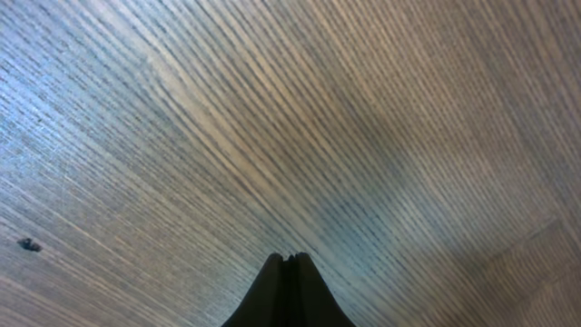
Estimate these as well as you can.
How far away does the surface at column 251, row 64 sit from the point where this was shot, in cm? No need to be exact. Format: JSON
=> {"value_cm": 10}
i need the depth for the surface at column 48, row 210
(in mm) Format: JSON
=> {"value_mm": 107}
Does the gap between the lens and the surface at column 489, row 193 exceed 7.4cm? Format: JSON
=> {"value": true}
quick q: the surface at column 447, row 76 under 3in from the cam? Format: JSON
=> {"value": false}
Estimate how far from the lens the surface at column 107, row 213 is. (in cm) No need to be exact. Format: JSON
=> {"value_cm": 11}
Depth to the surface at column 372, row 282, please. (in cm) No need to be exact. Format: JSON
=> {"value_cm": 14}
